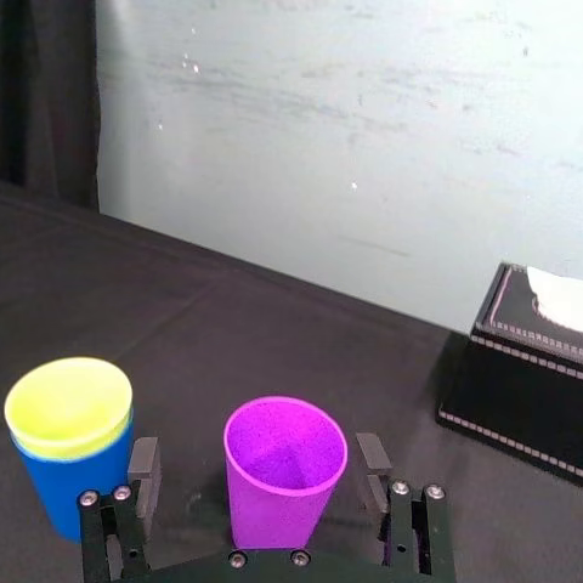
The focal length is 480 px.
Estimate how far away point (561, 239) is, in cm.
62.6
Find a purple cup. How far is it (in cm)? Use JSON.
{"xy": [282, 467], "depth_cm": 29.1}
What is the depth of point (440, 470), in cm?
33.7
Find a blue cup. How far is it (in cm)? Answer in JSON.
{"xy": [64, 487], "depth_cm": 24.1}
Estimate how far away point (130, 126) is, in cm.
96.8
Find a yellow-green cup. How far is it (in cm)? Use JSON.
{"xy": [69, 405], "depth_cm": 28.1}
